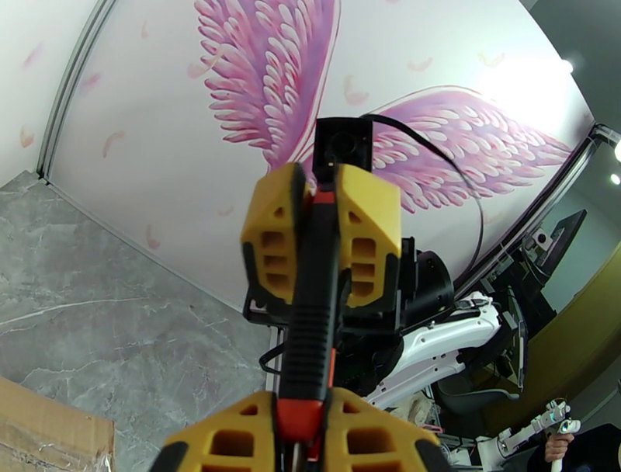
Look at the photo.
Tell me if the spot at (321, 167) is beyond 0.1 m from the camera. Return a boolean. True
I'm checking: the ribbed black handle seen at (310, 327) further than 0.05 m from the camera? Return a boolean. True
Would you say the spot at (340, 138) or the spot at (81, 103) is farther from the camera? The spot at (81, 103)
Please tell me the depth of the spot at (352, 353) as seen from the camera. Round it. 0.28 m
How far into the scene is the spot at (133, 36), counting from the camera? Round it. 0.47 m
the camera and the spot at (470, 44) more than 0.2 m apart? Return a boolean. True
